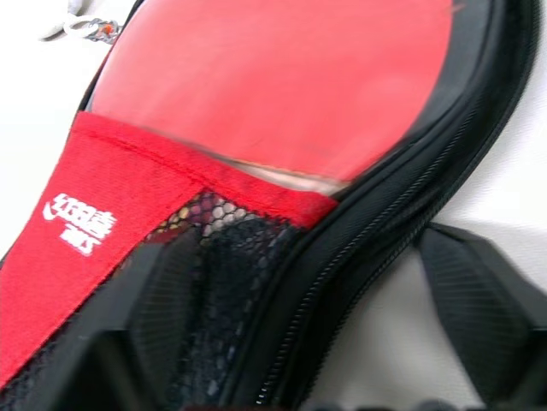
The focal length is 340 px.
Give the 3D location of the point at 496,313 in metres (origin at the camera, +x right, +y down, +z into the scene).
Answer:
(0.046, 0.022, 0.068)

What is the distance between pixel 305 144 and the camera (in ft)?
0.364

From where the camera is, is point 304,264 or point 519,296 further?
point 304,264

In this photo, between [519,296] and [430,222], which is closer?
[519,296]

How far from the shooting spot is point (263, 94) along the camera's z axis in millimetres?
121

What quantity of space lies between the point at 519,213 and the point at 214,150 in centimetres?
9.9

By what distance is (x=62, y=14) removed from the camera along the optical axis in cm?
23.1

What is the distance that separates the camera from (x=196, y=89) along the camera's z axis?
0.131m

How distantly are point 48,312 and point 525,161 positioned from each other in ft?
0.524

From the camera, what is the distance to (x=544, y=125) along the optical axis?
0.347 feet

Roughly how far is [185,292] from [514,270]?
0.077m

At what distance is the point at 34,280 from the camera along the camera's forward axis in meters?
0.116

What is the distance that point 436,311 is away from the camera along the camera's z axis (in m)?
0.095

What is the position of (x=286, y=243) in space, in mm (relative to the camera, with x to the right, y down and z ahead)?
(5, 11, 97)

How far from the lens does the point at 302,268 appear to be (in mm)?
96

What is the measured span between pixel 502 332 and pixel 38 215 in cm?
14.6

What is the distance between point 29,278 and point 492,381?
0.140 m

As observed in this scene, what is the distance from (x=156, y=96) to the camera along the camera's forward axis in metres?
0.137

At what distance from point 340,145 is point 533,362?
0.232 feet

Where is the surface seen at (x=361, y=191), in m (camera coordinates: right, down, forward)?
(0.027, -0.004, 0.099)

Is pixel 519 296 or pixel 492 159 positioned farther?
pixel 492 159
